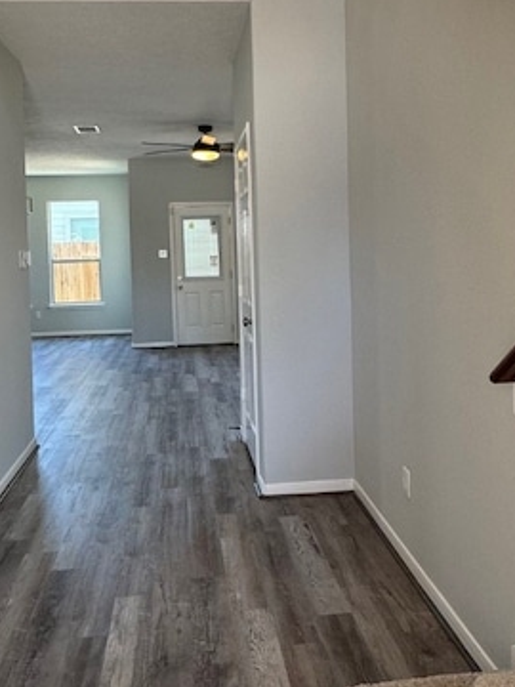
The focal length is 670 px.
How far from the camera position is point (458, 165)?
2.07 m

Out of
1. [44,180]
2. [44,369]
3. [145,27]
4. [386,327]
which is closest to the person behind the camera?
[386,327]

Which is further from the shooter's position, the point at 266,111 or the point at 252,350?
the point at 252,350

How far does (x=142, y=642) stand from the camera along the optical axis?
2426 millimetres

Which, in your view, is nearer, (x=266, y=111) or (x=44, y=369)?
(x=266, y=111)

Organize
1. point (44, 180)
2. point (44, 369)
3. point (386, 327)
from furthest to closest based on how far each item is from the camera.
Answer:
point (44, 180) > point (44, 369) > point (386, 327)

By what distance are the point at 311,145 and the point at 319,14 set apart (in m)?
0.67

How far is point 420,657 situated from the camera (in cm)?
229

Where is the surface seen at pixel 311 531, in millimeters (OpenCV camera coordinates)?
(247, 840, 3269)

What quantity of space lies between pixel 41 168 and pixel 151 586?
27.5 feet

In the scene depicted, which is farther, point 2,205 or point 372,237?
point 2,205

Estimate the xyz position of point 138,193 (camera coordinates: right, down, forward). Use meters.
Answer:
(-1.67, -2.16, 9.18)

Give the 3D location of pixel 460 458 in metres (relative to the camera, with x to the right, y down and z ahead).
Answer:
(0.65, 0.35, 2.25)

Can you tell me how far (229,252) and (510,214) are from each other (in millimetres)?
7737

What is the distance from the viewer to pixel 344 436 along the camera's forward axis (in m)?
3.67

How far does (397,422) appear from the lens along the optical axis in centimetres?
288

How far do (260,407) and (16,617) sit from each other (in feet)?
5.16

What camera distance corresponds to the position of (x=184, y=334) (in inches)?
371

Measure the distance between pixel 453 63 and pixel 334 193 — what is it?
143 centimetres

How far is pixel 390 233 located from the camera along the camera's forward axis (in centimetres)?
279

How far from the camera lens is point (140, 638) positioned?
8.04ft

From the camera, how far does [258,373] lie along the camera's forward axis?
365cm

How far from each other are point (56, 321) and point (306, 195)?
27.1 ft
